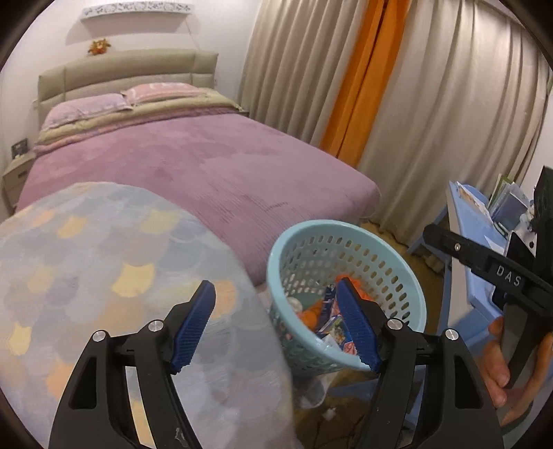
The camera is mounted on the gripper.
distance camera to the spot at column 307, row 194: 0.792 metres
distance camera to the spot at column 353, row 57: 1.270 metres
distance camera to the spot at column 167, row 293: 0.187 metres
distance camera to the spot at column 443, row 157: 1.162 metres
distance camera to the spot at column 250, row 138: 1.161 metres
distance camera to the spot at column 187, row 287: 0.199 metres
